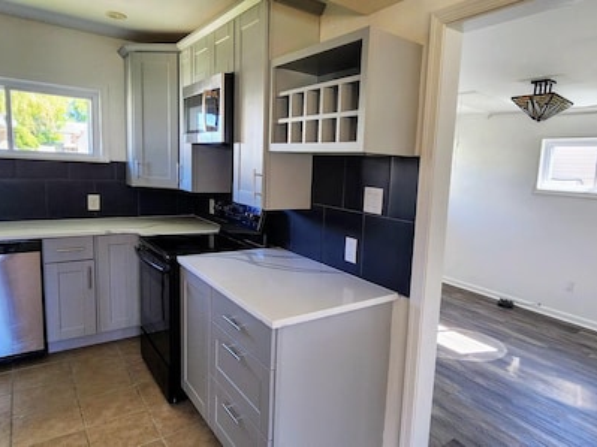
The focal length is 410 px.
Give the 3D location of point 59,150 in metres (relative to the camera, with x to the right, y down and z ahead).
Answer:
(-1.84, -0.57, 3.41)

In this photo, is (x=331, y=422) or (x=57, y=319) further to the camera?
(x=57, y=319)

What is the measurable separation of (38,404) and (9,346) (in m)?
0.61

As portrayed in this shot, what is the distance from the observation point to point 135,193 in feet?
12.0

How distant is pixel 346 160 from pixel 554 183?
3.27 meters

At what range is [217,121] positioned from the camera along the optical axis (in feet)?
7.93

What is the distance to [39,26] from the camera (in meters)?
3.15

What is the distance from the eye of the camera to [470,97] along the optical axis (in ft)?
12.6

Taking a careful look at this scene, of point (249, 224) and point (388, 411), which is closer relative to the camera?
point (388, 411)

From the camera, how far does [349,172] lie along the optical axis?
2.02m

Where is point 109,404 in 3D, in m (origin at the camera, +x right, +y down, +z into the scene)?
(-1.07, 1.04, 2.47)

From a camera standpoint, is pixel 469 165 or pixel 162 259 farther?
pixel 469 165

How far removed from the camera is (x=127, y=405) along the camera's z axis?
96.7 inches

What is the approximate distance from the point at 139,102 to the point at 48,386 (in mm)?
2026

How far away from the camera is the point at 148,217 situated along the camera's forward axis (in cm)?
373

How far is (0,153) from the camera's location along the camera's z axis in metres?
3.18

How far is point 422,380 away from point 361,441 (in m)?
0.38

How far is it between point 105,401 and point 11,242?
3.86 feet

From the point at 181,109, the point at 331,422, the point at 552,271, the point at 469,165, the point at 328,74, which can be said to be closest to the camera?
the point at 331,422

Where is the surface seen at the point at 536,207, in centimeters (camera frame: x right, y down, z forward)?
(263, -18, 419)

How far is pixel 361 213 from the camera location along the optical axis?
1946 mm

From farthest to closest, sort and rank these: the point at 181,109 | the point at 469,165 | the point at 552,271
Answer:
the point at 469,165 → the point at 552,271 → the point at 181,109

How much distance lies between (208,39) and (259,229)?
1230mm
